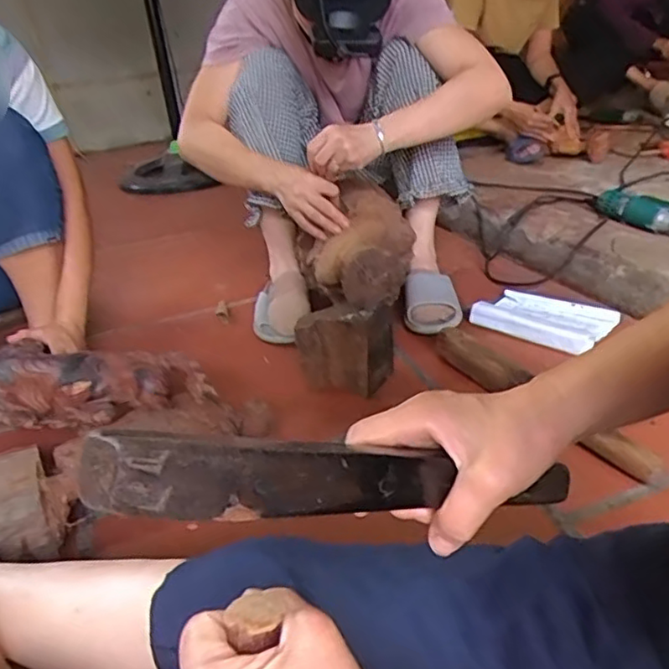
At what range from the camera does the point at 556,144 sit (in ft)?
5.986

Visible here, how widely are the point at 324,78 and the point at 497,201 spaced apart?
0.546m

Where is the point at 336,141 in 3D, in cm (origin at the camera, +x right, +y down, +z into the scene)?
(0.3, -29.3, 94.3)

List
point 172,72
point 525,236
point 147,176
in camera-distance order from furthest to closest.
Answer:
point 172,72 → point 147,176 → point 525,236

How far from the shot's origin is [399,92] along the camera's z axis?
3.555 feet

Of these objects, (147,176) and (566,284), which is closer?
(566,284)

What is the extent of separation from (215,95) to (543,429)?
100.5 centimetres

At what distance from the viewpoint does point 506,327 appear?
107.3 cm

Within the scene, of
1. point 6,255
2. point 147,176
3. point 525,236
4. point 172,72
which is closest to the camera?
point 6,255

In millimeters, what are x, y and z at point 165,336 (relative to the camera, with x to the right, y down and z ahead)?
(-333, 4, 1228)

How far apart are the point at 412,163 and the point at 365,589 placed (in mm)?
828

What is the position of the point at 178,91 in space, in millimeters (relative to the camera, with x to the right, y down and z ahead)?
(-642, -1002, 2569)

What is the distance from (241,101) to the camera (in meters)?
1.051

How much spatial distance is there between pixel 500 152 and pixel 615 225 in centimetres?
91.5

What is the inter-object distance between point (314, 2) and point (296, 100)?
20.3 cm

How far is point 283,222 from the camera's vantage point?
1154 millimetres

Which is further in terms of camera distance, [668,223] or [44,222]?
[668,223]

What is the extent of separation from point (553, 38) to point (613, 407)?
6.584 feet

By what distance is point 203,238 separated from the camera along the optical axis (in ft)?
5.545

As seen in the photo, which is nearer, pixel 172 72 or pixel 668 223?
pixel 668 223

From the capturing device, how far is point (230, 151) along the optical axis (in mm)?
1030

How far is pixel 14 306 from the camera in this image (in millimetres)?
1177

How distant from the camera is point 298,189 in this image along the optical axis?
0.995m
